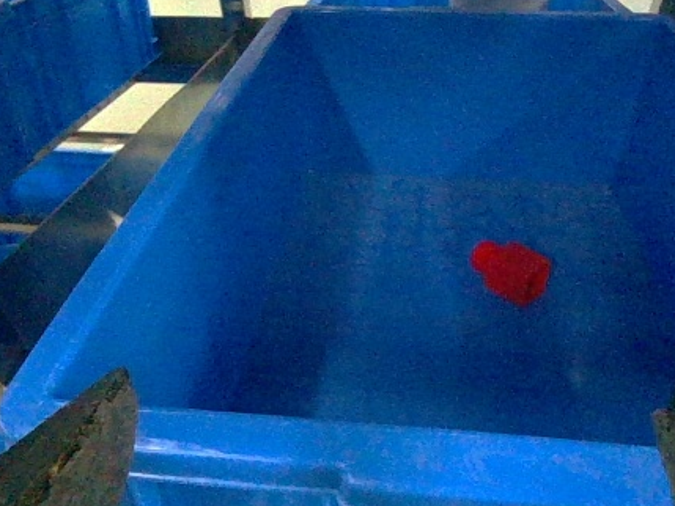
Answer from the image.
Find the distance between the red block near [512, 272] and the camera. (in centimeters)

48.4 centimeters

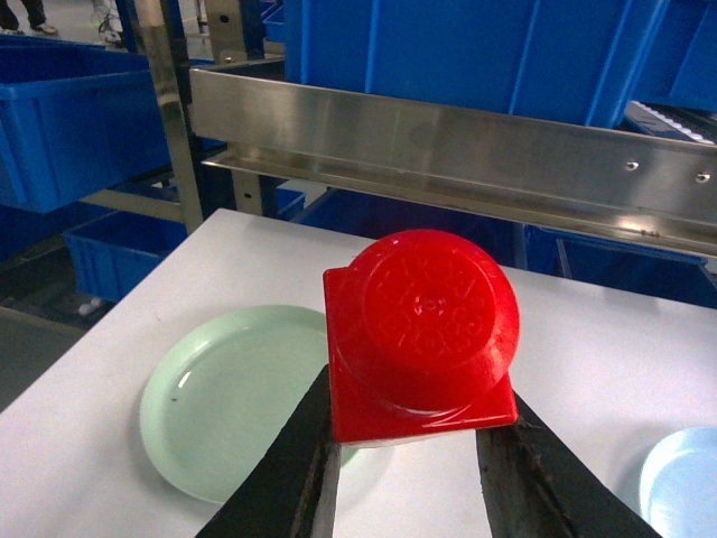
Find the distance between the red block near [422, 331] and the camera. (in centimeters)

6.8 centimeters

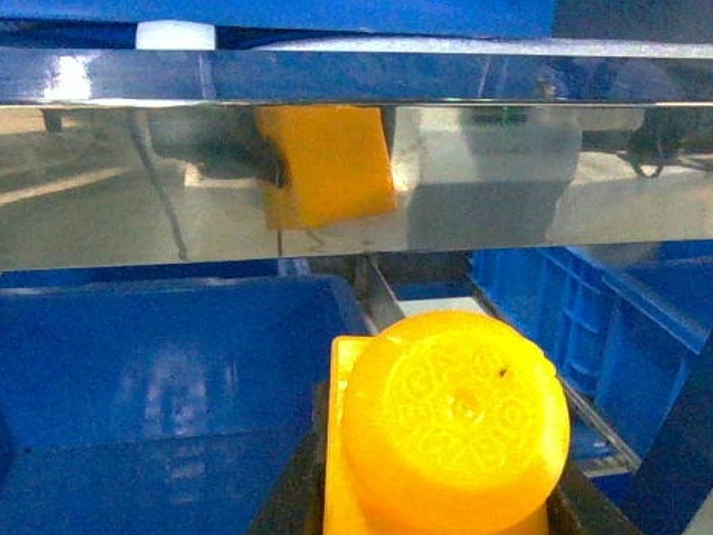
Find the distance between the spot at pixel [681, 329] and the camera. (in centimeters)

50.2 centimeters

